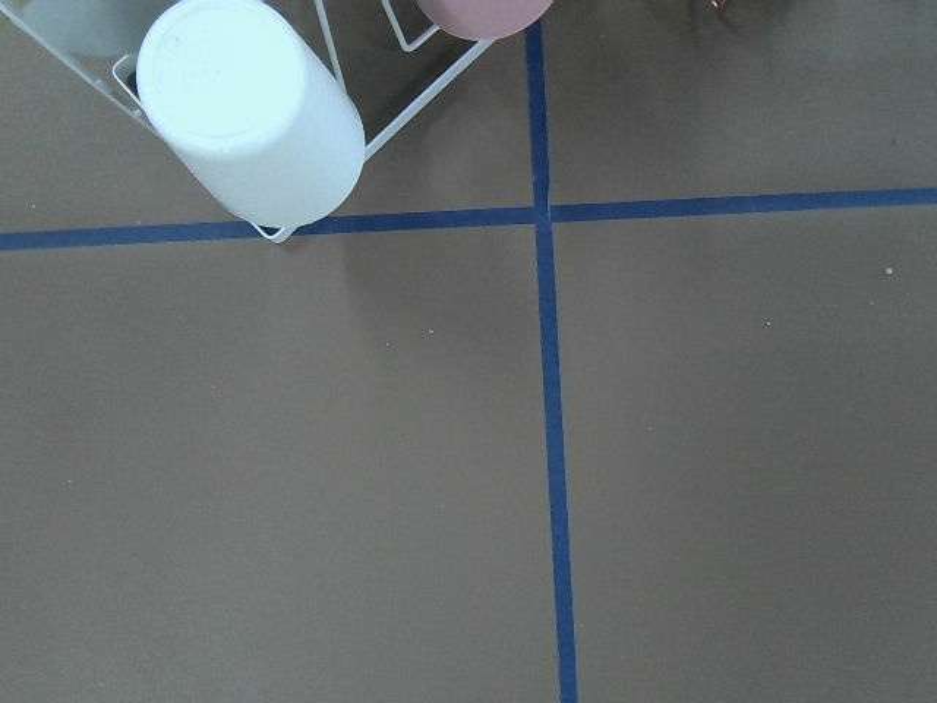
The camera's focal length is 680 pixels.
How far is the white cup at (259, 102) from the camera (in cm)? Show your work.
Actual span ~ 6.1 cm
Edges: (185, 166), (315, 54)
Span in pixels = sqrt((315 - 185)**2 + (166 - 54)**2) = 172 px
Distance from the camera = focal length * actual span / span in pixels = 680 * 6.1 / 172 = 24.1 cm
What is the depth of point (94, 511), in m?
0.381
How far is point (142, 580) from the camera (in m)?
0.381
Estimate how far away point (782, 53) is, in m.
0.388
